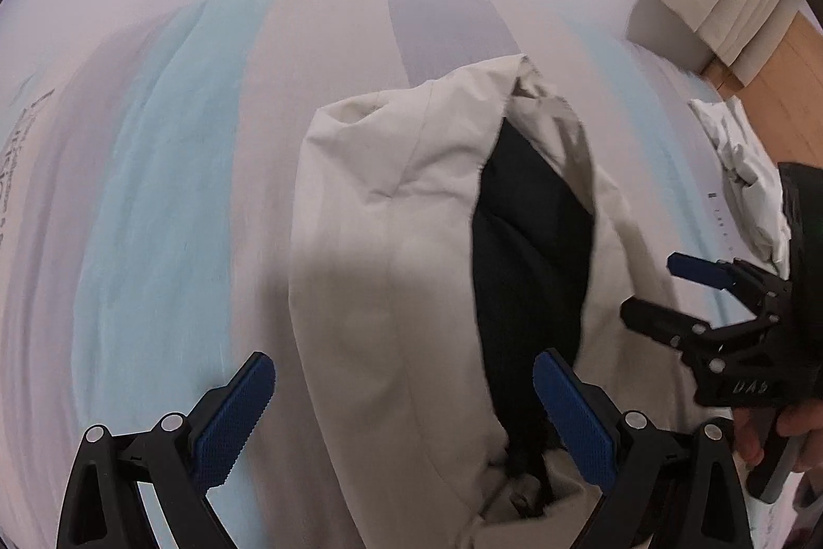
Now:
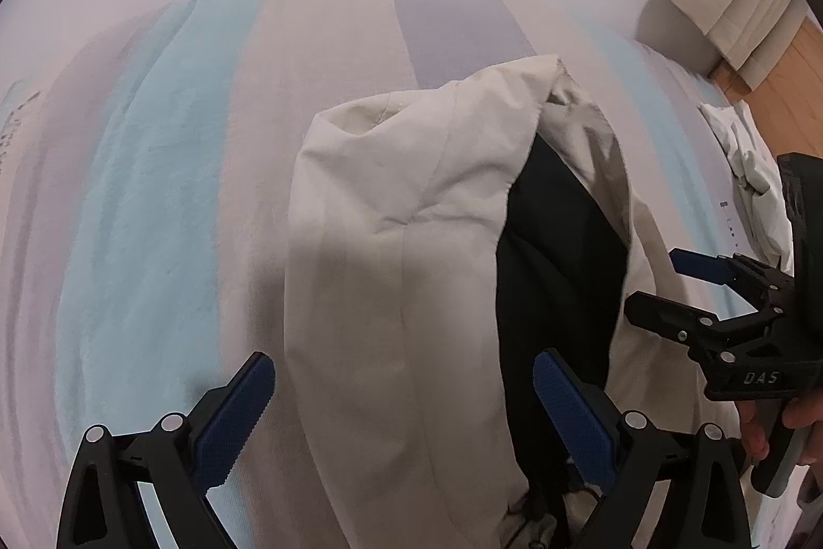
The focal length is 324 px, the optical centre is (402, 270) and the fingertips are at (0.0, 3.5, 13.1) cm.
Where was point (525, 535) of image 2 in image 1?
[507, 492]
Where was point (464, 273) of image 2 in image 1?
[441, 240]
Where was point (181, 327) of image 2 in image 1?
[195, 295]
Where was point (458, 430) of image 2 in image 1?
[439, 379]
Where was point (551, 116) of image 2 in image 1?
[522, 108]
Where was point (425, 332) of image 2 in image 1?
[408, 289]
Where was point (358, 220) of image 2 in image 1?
[351, 193]
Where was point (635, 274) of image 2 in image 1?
[603, 247]
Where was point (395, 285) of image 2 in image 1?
[382, 248]
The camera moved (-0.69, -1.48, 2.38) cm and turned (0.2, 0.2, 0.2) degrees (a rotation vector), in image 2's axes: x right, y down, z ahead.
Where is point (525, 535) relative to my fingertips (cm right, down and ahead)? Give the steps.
In image 1: (507, 492)
Lens distortion: too large to triangulate
Depth by eye ≈ 11.2 cm
Right of the camera ≈ 6.2 cm
Down from the camera ≈ 13.3 cm
Offset = (right, down, depth) - fingertips = (6.2, 13.3, 11.2) - (0.0, 3.5, 13.1) = (6.2, 9.8, -1.9) cm
Between the fingers? no
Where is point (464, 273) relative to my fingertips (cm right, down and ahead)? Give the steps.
In image 1: (441, 240)
Lens distortion: small
Corrected for the turn = (441, 240) rotated by (-0.2, -0.2, -0.2) degrees = (440, 241)
Disparity in y = 241 - 273 = -32 px
Pixels from centre = 241 - 270 = -29 px
Depth = (focal length · move down - pixels from centre · move ahead) / disparity = (324 · (-1.48) - (-29) · 2.38) / (-32) = (-479.52 - (-69.02)) / (-32) = -410.5 / (-32) = 12.8 cm
Right of the camera = (x - centre x) · depth / focal length = (464 - 402) · 12.8 / 324 = 2.4 cm
Down from the camera = (y - centre y) · depth / focal length = (273 - 270) · 12.8 / 324 = 0.1 cm
Offset = (right, down, depth) - fingertips = (2.4, 0.1, 12.8) - (0.0, 3.5, 13.1) = (2.4, -3.4, -0.3) cm
Between the fingers? no
